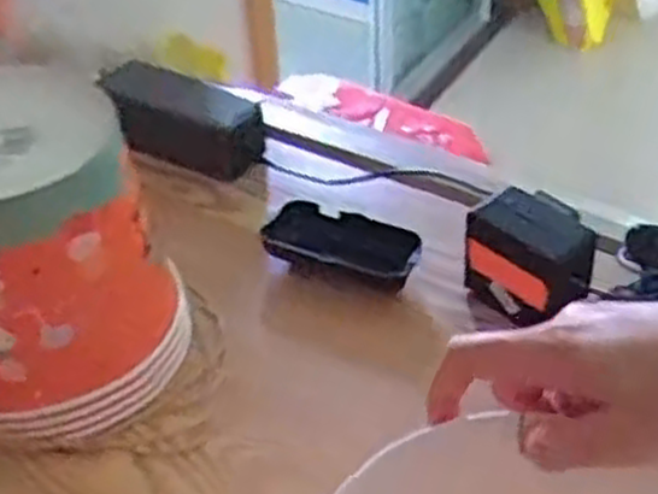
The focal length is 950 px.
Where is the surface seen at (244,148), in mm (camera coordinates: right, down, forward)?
(-63, -75, 753)

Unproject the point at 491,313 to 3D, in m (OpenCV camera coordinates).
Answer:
(0.110, 0.045, 0.634)

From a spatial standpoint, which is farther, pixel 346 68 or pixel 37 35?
pixel 346 68

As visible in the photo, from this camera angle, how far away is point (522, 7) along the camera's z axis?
275.6 centimetres

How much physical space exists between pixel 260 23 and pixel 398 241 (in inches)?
44.71

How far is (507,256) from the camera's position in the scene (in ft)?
1.946

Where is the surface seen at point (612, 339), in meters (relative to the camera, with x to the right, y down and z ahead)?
(0.106, 0.035, 0.345)

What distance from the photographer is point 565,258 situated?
572 millimetres

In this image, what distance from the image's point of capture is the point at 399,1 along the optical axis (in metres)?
2.490

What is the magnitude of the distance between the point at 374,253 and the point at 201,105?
0.684ft

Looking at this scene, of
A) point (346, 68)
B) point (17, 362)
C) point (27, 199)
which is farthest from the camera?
point (346, 68)

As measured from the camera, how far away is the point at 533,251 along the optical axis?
57.7 cm

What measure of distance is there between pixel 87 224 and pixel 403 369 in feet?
0.677

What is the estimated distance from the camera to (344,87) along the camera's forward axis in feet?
3.877

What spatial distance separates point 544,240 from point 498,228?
0.099 ft

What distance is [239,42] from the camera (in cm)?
171.1

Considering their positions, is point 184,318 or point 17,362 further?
point 184,318

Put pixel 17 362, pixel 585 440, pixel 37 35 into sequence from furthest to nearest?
1. pixel 37 35
2. pixel 17 362
3. pixel 585 440

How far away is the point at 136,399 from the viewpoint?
1.919 ft

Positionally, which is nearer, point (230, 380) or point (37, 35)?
point (230, 380)

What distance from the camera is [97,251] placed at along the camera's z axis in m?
0.526

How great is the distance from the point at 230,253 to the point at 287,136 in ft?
0.514

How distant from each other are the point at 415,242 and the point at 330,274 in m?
0.062
